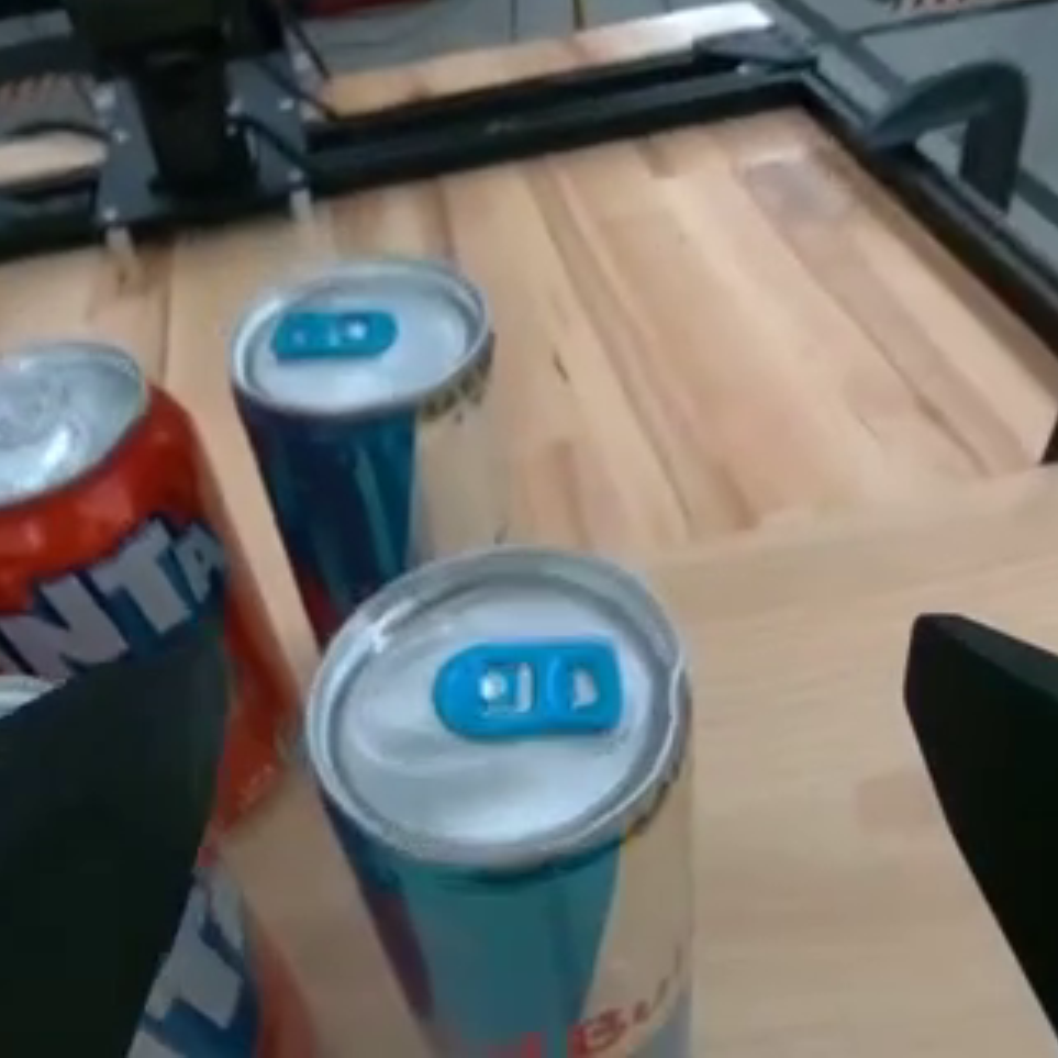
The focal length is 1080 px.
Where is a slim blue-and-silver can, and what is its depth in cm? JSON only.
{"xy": [496, 779], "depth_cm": 13.7}
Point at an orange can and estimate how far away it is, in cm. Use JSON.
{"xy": [60, 561], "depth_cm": 21.0}
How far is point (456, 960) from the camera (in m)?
0.148
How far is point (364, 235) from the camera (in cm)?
60.5
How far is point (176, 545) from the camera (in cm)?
22.6
